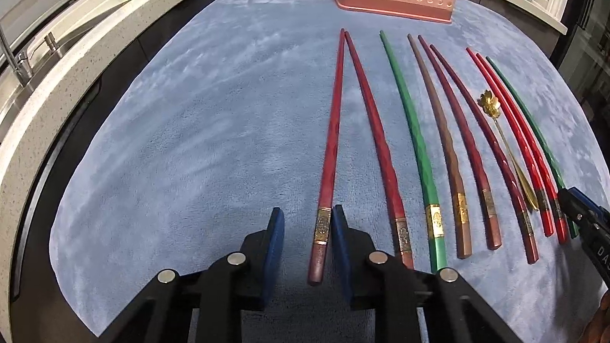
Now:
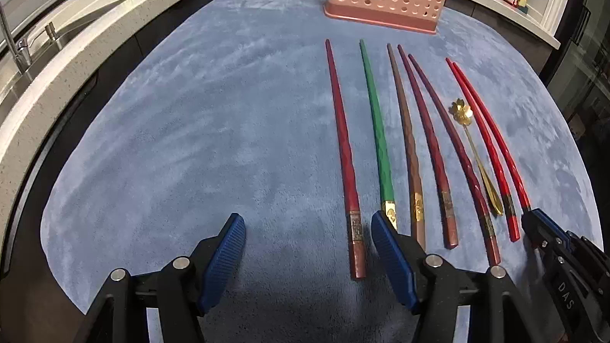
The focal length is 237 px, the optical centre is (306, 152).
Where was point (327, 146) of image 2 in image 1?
[362, 146]
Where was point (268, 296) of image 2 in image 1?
[312, 319]
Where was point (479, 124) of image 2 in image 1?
[508, 115]
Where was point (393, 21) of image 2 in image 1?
[409, 11]
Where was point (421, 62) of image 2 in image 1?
[443, 52]
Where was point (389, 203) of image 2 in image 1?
[434, 207]
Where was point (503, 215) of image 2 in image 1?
[537, 210]
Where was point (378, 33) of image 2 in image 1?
[396, 24]
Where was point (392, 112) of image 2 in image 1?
[424, 106]
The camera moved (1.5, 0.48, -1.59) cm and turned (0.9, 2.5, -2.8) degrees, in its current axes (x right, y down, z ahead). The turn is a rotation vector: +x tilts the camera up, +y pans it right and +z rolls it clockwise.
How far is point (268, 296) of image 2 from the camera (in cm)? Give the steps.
Match in image 1: (312, 319)
Lens distortion: too large to triangulate
Depth by eye ~ 10.7 cm
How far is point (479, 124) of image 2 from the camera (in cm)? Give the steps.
Match in image 1: (508, 115)
Lens distortion: too large to triangulate
Depth by eye ~ 18.9 cm
